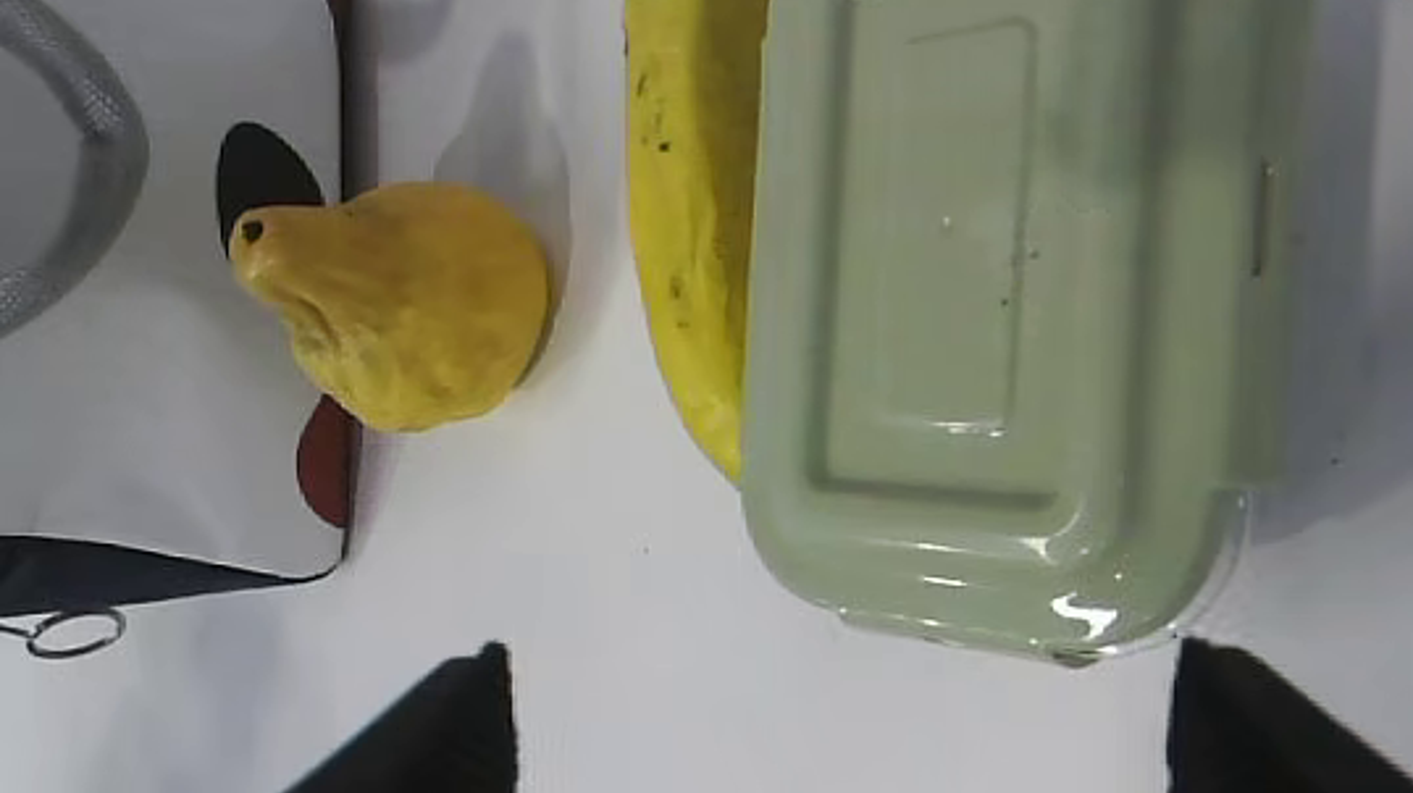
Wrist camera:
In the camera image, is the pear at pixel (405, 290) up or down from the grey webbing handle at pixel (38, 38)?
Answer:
down
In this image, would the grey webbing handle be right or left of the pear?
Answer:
left
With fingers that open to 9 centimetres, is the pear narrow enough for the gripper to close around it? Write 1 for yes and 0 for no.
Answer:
1
